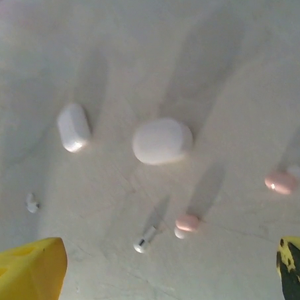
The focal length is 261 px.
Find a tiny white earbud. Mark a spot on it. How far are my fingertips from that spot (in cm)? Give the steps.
Where the fingertips would meet: at (170, 250), depth ~ 9.3 cm
Tiny white earbud: at (32, 203), depth ~ 39.2 cm
Ahead = object depth - fingertip depth = 39.2 - 9.3 = 29.9 cm
Right of the fingertips ~ -20.4 cm
Down from the fingertips ~ 4.2 cm
Straight-line distance = sqrt(ahead**2 + right**2 + down**2) = sqrt(29.9**2 + (-20.4)**2 + 4.2**2) = 36.4 cm
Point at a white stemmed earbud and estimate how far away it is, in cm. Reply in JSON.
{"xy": [145, 239], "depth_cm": 26.4}
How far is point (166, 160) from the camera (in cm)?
24.1
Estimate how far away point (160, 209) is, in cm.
26.8
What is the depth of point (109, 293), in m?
0.301
